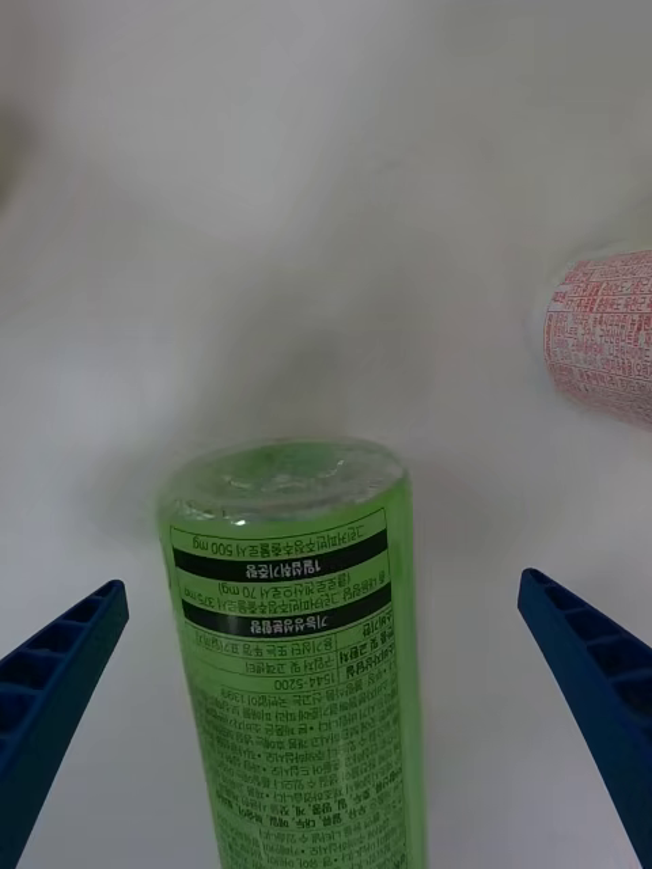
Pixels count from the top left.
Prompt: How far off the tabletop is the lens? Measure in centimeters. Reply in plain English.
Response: The camera is at 16.2 cm.

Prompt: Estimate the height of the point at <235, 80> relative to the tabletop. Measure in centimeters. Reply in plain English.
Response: It's 0.0 cm up.

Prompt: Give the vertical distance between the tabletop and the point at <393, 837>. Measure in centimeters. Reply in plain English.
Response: Its height is 5.9 cm.

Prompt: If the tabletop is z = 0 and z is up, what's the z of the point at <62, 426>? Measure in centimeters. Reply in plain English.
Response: It's 0.0 cm up.

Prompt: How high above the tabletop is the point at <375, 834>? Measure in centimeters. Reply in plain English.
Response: Its height is 6.1 cm.

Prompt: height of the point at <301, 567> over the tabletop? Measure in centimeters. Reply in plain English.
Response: Its height is 6.3 cm.

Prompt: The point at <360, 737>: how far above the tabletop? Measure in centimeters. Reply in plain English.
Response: It's 6.2 cm up.

